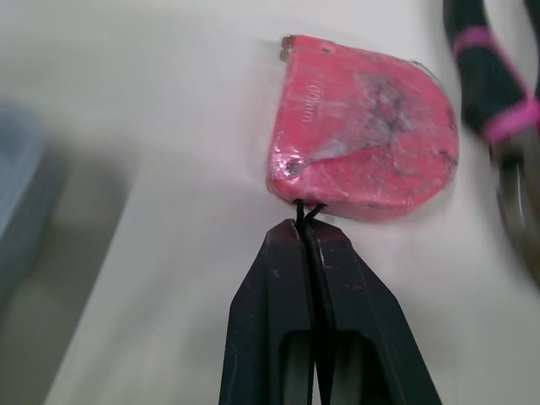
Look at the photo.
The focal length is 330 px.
What's the camera depth reading for the pink tape measure seen at 366,139? Answer in mm. Answer: 97 mm
Please tell me the depth of the spot at 170,353 as seen from the camera. Answer in mm. Answer: 87 mm
Estimate the camera's range to the spot at 164,332. Answer in mm. Answer: 89 mm
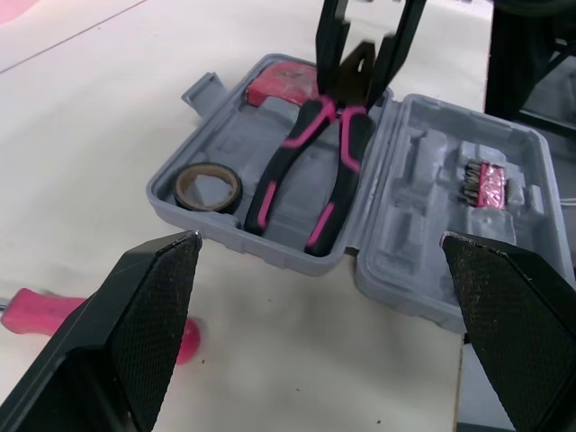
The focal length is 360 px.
What's the camera depth reading for the open case seen at 220,122? Answer in mm. Answer: 264 mm
Please tell me the depth of the spot at 295,314 as seen from the camera. Answer in mm. Answer: 189 mm
Estimate the camera's range to the spot at 308,224. Answer in mm. Answer: 219 mm
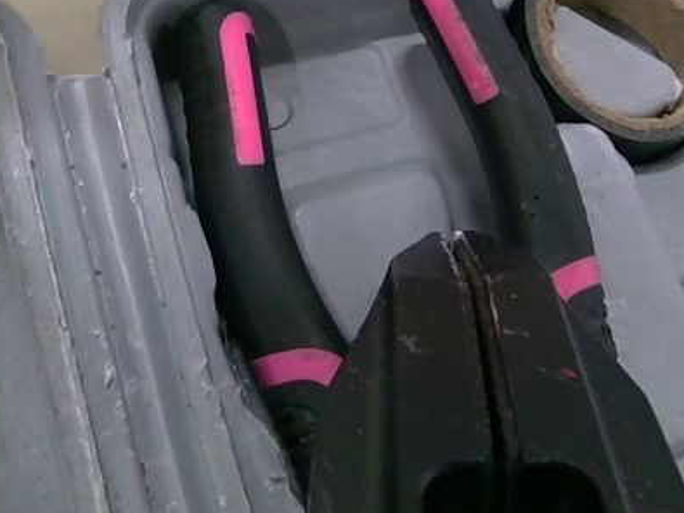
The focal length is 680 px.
What's the camera depth reading for the pliers seen at 239,217? Answer in mm. Answer: 99 mm
Please tell me the depth of the spot at 428,390 as seen from the camera. Answer in mm. Answer: 62 mm
Estimate the camera's range to the spot at 236,453. Answer in mm. Answer: 93 mm
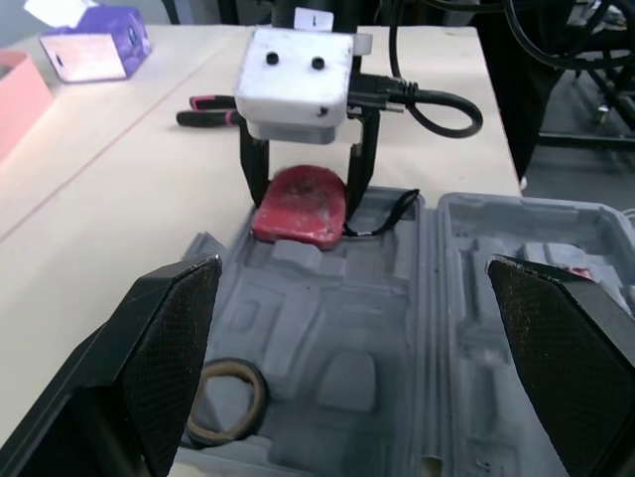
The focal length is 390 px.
What's the camera depth reading for the spot at 283,226? Answer in mm. Answer: 259 mm
Please tell me the depth of the tape roll seen at 225,400 as seen from the camera. Answer in mm. Answer: 184 mm
Estimate the camera's range to the spot at 429,350. Answer in mm. Answer: 193 mm
